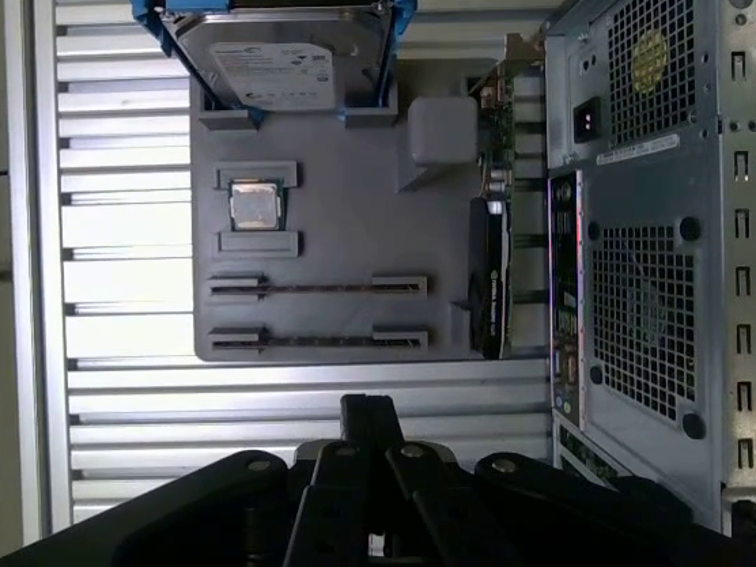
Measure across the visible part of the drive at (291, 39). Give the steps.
Real size ≈ 10.9 cm
Opposite edges: (161, 41), (398, 38)
Size in pixels = √((398 - 161)² + (41 - 38)²) = 237 px
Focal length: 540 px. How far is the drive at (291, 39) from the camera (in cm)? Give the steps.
Distance from the camera = focal length × real size / size in pixels = 540 × 10.9 / 237 = 24.8 cm
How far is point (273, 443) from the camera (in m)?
0.380
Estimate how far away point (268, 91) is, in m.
0.318
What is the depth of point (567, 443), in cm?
34.4
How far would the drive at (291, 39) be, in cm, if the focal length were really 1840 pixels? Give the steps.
Distance from the camera = focal length × real size / size in pixels = 1840 × 10.9 / 237 = 84.6 cm
